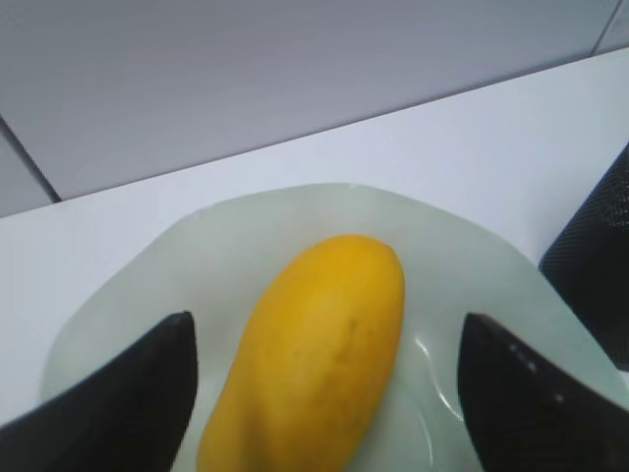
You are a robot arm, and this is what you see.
Question: Along the gripper's forward direction, how far do the fingertips have left to the plate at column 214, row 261?
Answer: That'd be 97mm.

Question: If I'm the end effector, what's the offset to the mango from my fingertips?
Answer: 9mm left, 47mm down and 36mm forward to get there.

Question: How far do I need to slide sideways to line up with the plate?
Answer: Around 48mm left.

